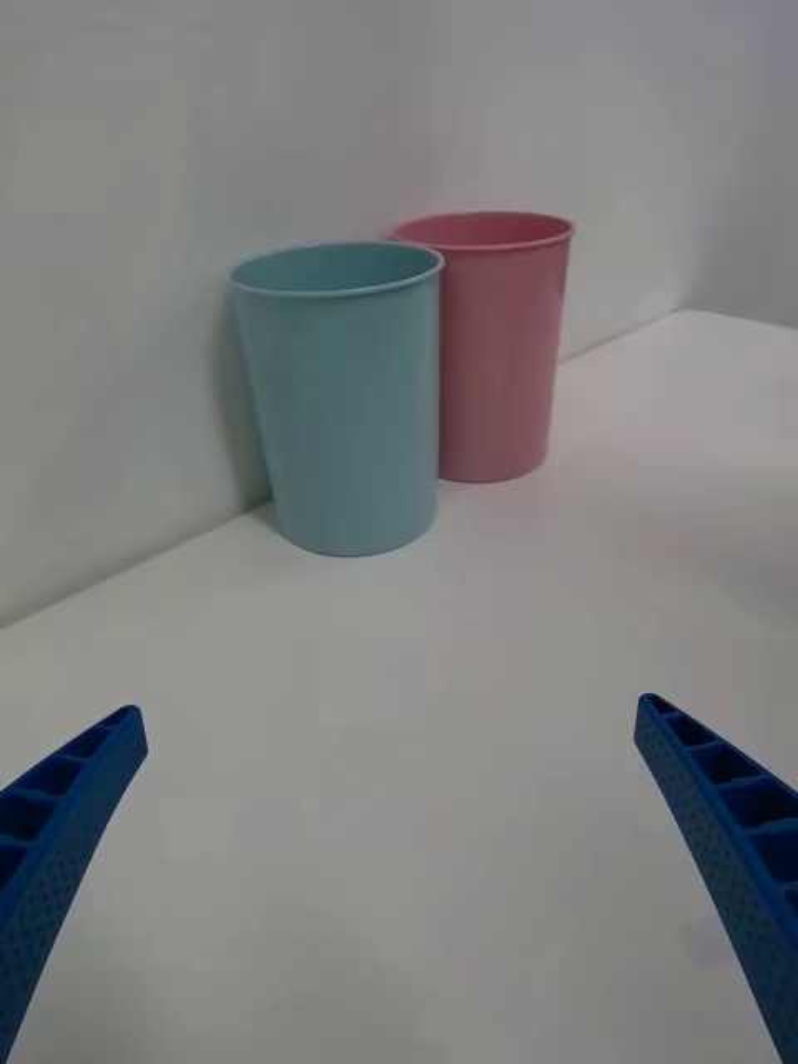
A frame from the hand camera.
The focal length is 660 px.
As for the light blue bin near column 341, row 368 and the pink bin near column 502, row 293, the farther away is the pink bin.
The true width of the light blue bin near column 341, row 368 is 145 mm.
Tip to tip, the light blue bin near column 341, row 368 measures about 265 mm.
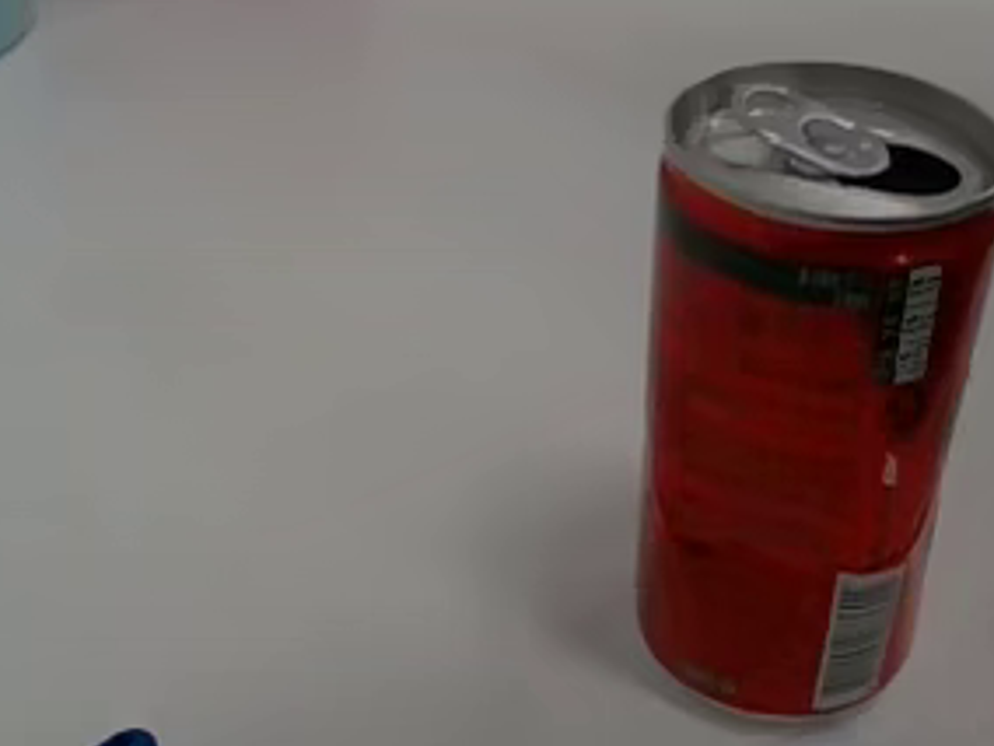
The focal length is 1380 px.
The true width of the can near column 820, row 281 is 47 mm.
Tip to tip, the can near column 820, row 281 measures about 110 mm.
